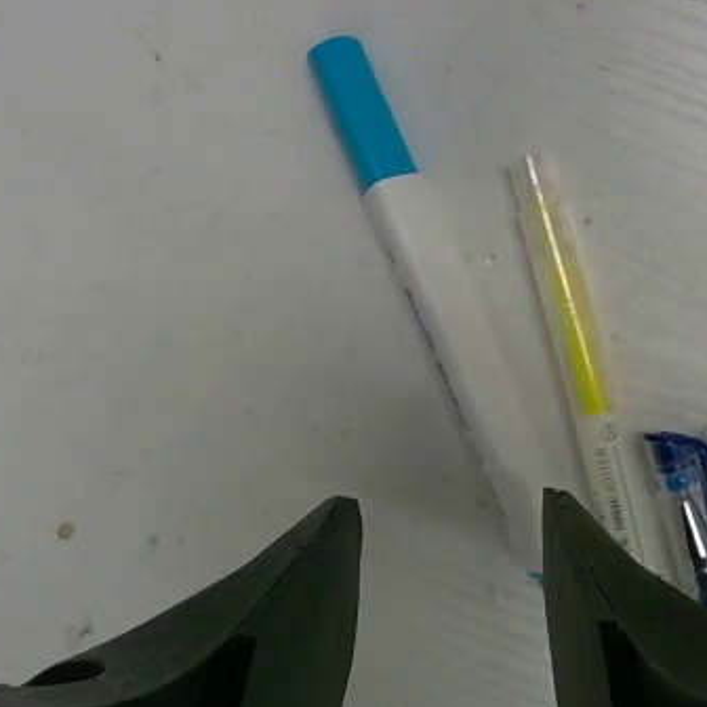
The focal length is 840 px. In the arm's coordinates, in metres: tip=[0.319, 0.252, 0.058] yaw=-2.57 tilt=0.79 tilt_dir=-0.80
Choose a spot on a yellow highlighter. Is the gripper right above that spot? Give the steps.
Yellow highlighter: pixel (548, 230)
Spot straight below the gripper: (486, 476)
Offset right in the picture: about 0.015 m
Offset up in the picture: about 0.052 m
Picture right, in the arm's axes = (cos(yaw), sin(yaw)) = (cos(-2.57), sin(-2.57)) = (-0.841, -0.541)
Picture up, in the arm's axes = (-sin(yaw), cos(yaw)) = (0.541, -0.841)
Move = offset right * picture right + offset up * picture up = 0.015 * (-0.841, -0.541) + 0.052 * (0.541, -0.841) = (0.016, -0.052) m
New position = tip + move = (0.319, 0.252) + (0.016, -0.052) = (0.335, 0.200) m
Distance to move = sqrt(0.016^2 + (-0.052)^2) = 0.054 m
Lined up (within 0.02 m)? 0.054 >= 0.02, so no
